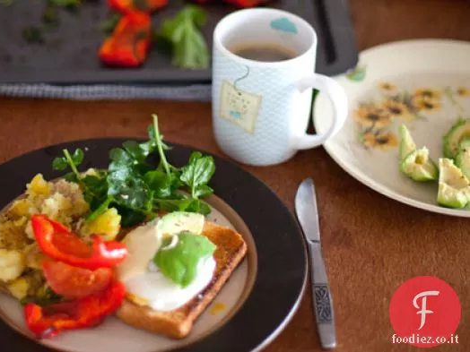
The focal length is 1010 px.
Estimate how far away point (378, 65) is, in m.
0.959
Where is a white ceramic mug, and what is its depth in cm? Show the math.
Pixel: (268, 89)
Opposite edges: (261, 8), (274, 162)
Size in the image = sqrt((274 - 261)^2 + (162 - 8)^2) = 155 px
Real size ≈ 12.7 cm
Distance = focal length * real size / size in the image = 1010 * 12.7 / 155 = 82.8 cm
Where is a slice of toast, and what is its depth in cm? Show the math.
Pixel: (200, 301)
Opposite edges: (146, 330), (242, 239)
Size in the image = sqrt((242 - 146)^2 + (330 - 239)^2) = 132 px
Real size ≈ 9.1 cm
Distance = focal length * real size / size in the image = 1010 * 9.1 / 132 = 69.6 cm
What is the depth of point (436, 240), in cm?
79.5
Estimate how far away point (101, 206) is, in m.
0.730
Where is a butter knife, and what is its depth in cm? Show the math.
Pixel: (317, 262)
Opposite edges: (304, 180), (329, 348)
Size in the image = sqrt((329 - 304)^2 + (348 - 180)^2) = 170 px
Real size ≈ 12.7 cm
Distance = focal length * real size / size in the image = 1010 * 12.7 / 170 = 75.5 cm
